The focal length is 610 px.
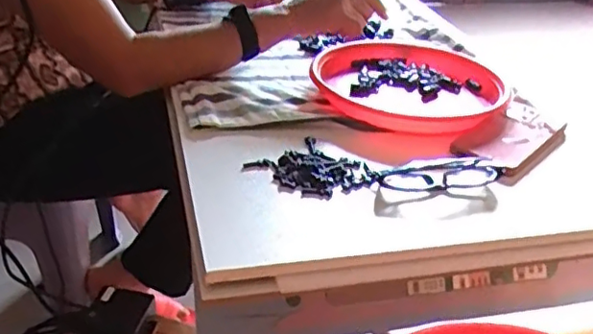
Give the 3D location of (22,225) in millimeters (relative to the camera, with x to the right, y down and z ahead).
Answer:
(-406, 86, 899)

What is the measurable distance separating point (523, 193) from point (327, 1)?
38.6cm

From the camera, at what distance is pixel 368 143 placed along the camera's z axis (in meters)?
0.691

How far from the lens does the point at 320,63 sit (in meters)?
0.844

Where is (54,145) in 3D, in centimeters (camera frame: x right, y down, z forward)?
(-33.4, -3.0, 83.4)

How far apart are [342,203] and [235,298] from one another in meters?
0.146

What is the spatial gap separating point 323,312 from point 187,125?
258 mm

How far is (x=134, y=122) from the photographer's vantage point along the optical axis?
85.2 cm

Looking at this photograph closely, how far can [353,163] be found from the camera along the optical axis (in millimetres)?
647

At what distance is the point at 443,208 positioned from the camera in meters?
0.597

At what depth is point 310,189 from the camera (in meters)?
0.597

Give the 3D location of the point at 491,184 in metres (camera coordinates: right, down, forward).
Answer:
(0.201, 0.018, 0.624)

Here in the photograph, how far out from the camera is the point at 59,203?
877 mm

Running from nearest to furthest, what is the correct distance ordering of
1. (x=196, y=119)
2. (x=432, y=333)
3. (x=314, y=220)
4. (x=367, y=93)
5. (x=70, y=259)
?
(x=432, y=333)
(x=314, y=220)
(x=196, y=119)
(x=367, y=93)
(x=70, y=259)

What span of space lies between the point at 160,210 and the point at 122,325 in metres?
0.219

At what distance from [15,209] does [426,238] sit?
1.966 ft

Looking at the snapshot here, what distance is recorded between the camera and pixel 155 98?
824 mm

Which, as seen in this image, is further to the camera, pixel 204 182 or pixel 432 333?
pixel 204 182

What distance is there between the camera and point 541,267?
709 mm

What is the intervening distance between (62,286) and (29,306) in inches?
3.88

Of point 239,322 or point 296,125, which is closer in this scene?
point 239,322

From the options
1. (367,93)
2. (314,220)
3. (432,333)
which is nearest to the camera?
(432,333)

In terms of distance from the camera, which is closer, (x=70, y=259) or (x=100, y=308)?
(x=100, y=308)
